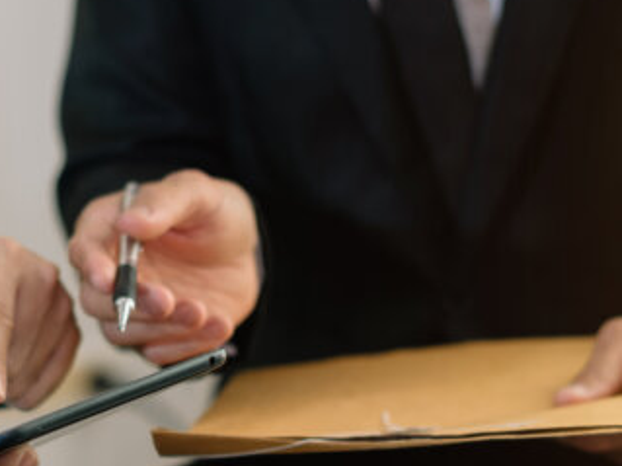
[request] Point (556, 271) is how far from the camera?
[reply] 1.86 m
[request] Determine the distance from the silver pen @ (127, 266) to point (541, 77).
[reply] 0.54 m
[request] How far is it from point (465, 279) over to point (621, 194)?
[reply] 0.13 m
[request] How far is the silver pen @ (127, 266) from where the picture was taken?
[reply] 1.36 m
